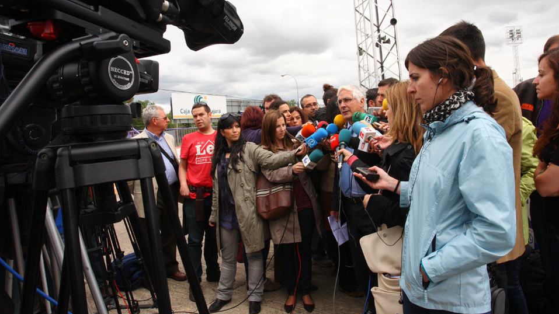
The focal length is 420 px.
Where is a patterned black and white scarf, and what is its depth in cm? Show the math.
Position in the image: (447, 107)
Opposite edges: (423, 122), (471, 91)
Size in the image = √((471 - 423)² + (122 - 91)²) = 57 px
True size ≈ 20.1 cm
Distance from the camera = focal length × true size / size in the image = 420 × 20.1 / 57 = 148.1 cm
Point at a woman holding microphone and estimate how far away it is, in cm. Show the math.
Position in the image: (239, 207)
Opposite edges: (238, 117), (250, 313)
Size in the image = √((250 - 238)² + (313 - 117)²) = 196 px
True size ≈ 139.4 cm
Distance from the camera = focal length × true size / size in the image = 420 × 139.4 / 196 = 298.7 cm
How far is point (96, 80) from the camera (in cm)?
92.1
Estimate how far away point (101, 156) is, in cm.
92.7
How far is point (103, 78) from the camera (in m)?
0.92
